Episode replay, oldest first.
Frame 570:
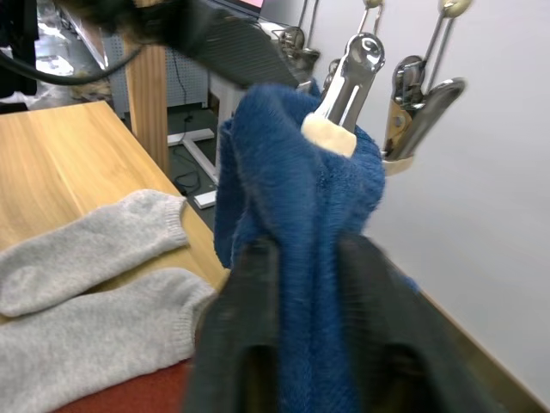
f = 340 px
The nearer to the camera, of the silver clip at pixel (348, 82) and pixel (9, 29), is the silver clip at pixel (348, 82).
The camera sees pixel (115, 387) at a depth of 24.3 cm.
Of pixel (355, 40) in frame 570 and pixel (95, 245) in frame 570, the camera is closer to pixel (355, 40) in frame 570.
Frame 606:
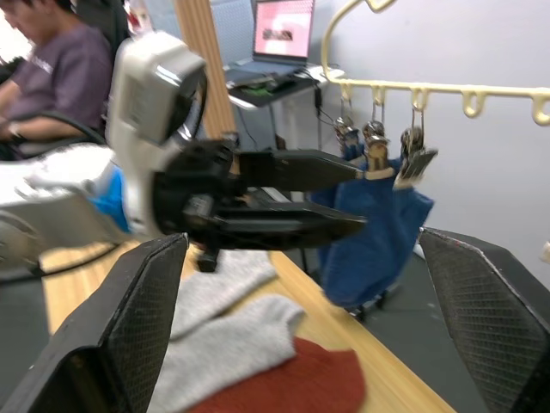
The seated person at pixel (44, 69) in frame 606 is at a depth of 105.2 cm.
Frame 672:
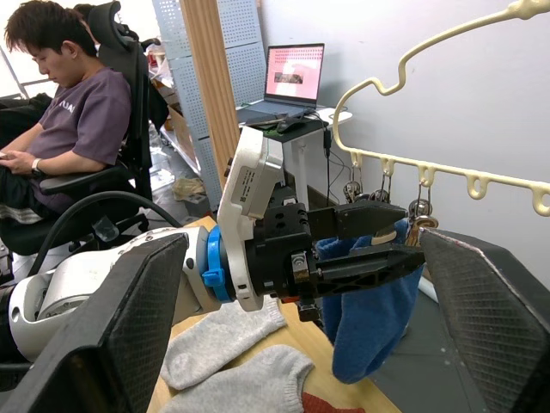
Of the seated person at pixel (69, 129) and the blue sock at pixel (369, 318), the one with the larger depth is the seated person.
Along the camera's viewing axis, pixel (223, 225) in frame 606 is 17.4 cm out.
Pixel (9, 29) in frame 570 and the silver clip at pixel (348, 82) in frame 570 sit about 132.5 cm from each other.
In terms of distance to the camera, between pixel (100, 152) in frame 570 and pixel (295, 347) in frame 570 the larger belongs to pixel (100, 152) in frame 570.
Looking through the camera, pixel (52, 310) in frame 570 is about 26.7 cm away.
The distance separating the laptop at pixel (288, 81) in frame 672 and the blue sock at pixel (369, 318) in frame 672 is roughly 132.1 cm.
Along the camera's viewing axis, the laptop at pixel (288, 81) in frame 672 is 144.7 cm out.
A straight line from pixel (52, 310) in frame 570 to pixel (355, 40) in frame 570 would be 29.3 cm long.
